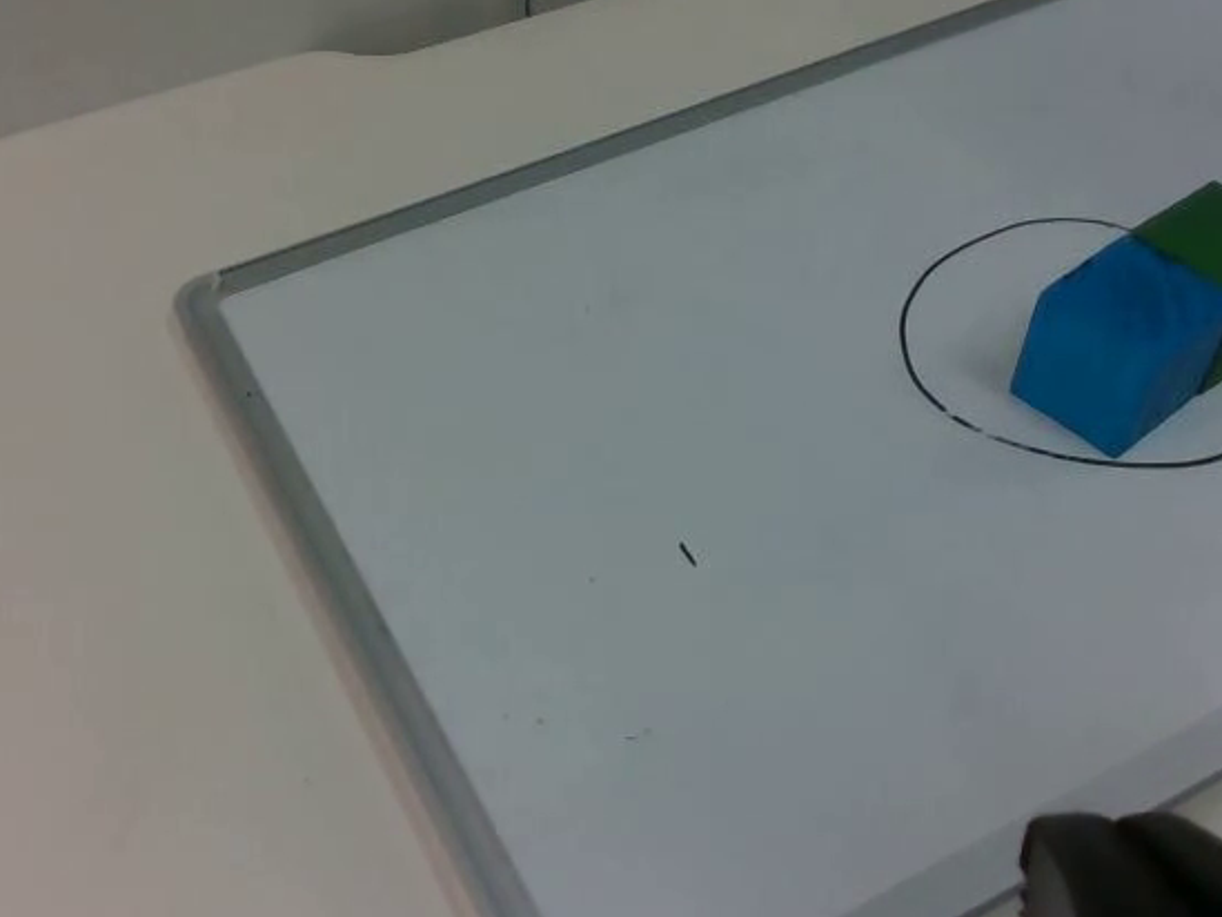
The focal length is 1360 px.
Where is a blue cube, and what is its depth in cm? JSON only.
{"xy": [1125, 334], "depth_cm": 47.6}
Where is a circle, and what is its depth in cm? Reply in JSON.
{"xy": [964, 312], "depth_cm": 56.3}
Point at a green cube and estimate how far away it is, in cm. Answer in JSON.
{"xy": [1218, 234], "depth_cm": 50.6}
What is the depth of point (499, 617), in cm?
47.5
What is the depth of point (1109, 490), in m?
0.50
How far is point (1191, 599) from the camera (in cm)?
46.5
